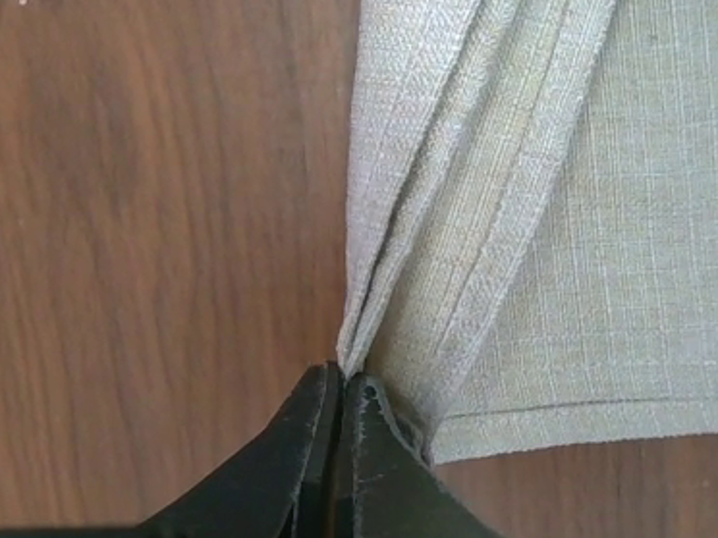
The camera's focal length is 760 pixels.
Do you think the point at (381, 186) or the point at (209, 0) is closer to the camera?
The point at (381, 186).
How distant is the point at (585, 375) from the point at (209, 0)?
12.3 centimeters.
Please compute the straight-line distance between the point at (381, 186) and the point at (593, 188).
4.7 centimeters.
